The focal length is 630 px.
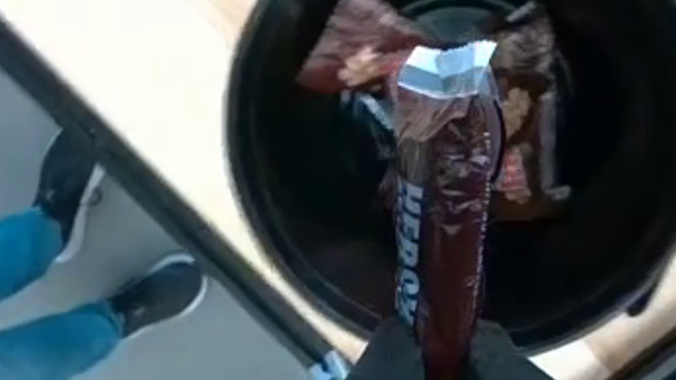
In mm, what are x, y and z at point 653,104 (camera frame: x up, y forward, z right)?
(29, 208, 106)

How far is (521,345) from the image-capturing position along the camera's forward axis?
19.9 centimetres

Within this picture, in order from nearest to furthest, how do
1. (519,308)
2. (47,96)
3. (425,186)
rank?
(425,186)
(519,308)
(47,96)

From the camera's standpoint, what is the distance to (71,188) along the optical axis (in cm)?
125.7

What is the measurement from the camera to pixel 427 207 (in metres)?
0.09

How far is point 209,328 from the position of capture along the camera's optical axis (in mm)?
1258

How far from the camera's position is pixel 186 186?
0.33 m

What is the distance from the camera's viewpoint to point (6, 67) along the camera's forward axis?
333 millimetres

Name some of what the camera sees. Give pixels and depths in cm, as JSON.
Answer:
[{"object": "brown bar", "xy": [437, 213], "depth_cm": 8.7}]

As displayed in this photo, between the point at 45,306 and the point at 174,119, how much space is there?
1.16 meters

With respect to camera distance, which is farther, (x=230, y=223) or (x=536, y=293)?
(x=230, y=223)

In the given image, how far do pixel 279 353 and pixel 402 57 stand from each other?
108.0cm

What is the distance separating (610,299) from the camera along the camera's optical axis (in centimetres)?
19.0

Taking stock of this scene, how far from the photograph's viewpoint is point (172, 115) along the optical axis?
12.75 inches

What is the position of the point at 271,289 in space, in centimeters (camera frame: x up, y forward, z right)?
(-5.2, 33.3, -3.4)

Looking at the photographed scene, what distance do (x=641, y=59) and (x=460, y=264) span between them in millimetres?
157

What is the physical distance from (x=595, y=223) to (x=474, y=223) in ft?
0.54
